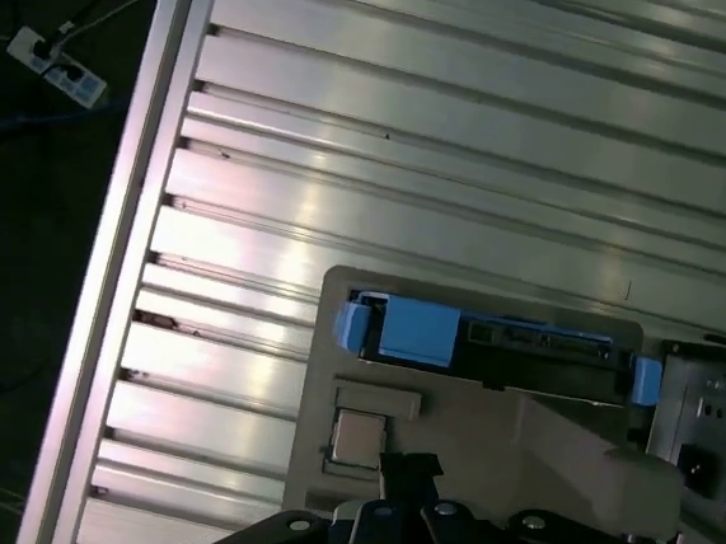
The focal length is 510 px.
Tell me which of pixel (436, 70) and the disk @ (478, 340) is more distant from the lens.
pixel (436, 70)
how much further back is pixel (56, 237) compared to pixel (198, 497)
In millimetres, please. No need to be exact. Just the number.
836
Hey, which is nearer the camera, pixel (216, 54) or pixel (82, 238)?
pixel (216, 54)
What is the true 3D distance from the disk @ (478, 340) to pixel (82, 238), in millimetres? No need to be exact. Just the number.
1209
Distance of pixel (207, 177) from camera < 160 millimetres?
No
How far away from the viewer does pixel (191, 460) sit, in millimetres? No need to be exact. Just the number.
334
